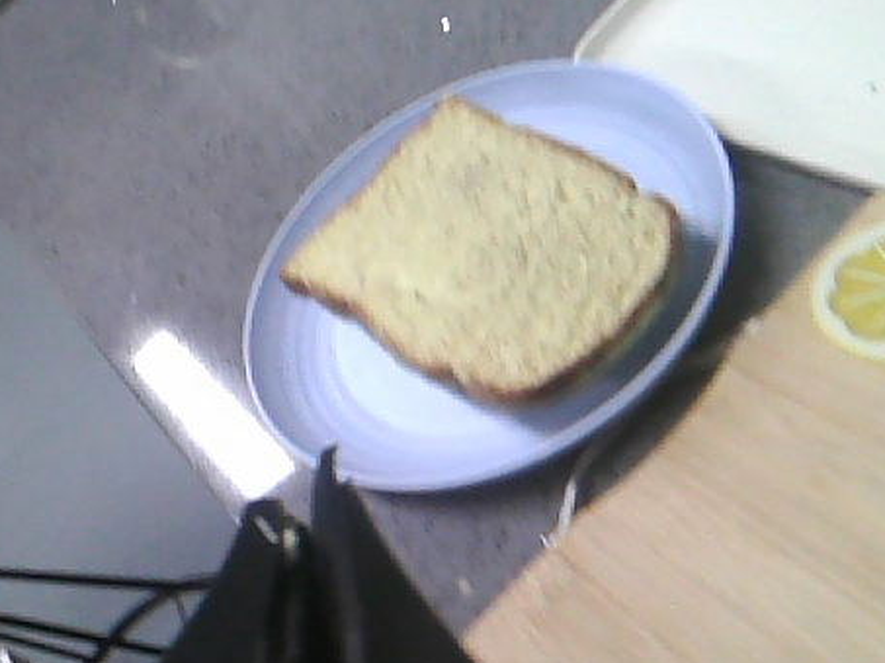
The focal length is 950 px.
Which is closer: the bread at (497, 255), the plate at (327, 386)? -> The bread.
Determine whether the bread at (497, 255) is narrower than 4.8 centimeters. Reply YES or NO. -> NO.
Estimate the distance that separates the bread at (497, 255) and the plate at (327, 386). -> 10.6 centimeters.
